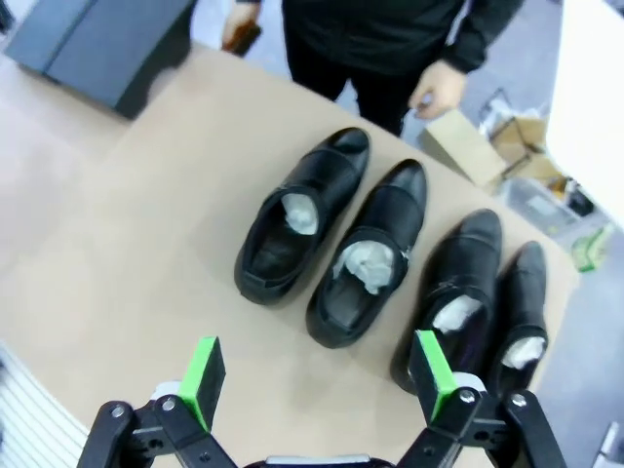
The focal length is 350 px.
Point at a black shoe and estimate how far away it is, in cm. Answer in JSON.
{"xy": [373, 251], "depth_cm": 38.7}
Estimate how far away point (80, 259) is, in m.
0.423
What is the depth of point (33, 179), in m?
0.448
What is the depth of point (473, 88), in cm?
168.6
